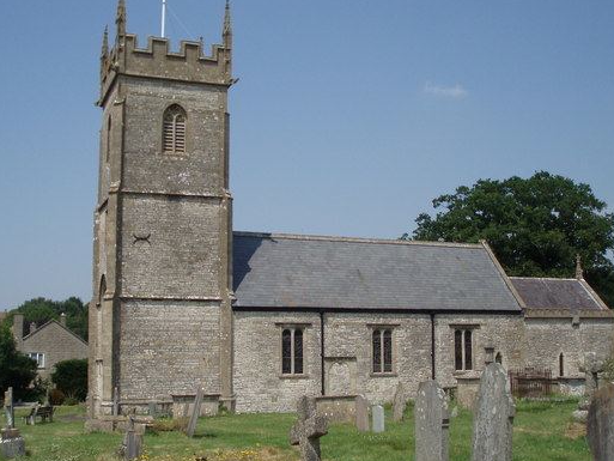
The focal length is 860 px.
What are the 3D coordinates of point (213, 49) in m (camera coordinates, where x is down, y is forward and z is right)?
(-7.09, 33.68, -3.66)

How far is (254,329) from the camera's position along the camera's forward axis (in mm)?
32279

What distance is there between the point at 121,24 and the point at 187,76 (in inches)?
120

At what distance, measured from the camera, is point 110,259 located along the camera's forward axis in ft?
101

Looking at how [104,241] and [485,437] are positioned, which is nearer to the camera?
[485,437]

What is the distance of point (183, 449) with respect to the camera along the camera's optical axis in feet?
61.2

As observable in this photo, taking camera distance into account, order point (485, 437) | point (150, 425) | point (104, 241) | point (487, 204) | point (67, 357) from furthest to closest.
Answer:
point (67, 357)
point (487, 204)
point (104, 241)
point (150, 425)
point (485, 437)

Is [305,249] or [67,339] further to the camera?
[67,339]

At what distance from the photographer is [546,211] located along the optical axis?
55158mm

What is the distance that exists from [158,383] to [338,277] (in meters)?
8.92

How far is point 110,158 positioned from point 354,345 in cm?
1191

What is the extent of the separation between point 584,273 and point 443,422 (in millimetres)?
44998

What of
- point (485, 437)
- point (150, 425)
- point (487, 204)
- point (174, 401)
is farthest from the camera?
point (487, 204)

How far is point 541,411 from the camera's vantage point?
25.4 metres

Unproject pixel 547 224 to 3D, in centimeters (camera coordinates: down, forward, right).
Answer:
(-39, 5582, 1573)

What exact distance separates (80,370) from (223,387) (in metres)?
23.1

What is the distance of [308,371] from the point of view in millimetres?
33007

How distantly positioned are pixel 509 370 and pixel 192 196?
1501 centimetres

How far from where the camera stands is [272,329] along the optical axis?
32581 millimetres

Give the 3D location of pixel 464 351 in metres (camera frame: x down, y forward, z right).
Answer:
(5.08, 35.99, 6.64)

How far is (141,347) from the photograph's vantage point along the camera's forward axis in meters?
30.5

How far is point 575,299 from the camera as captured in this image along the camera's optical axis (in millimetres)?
40136

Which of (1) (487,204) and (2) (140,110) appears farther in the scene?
(1) (487,204)
